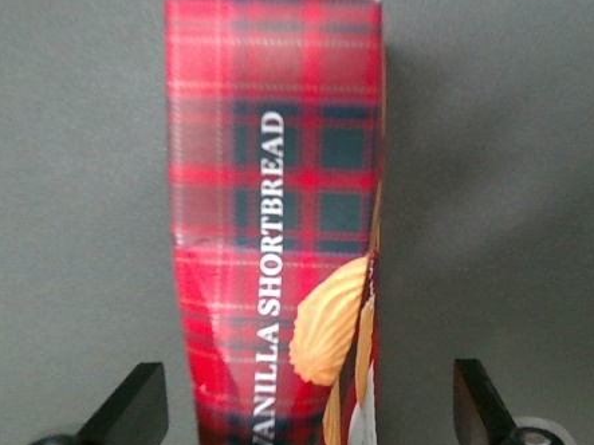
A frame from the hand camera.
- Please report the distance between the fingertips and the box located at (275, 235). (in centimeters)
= 8.3
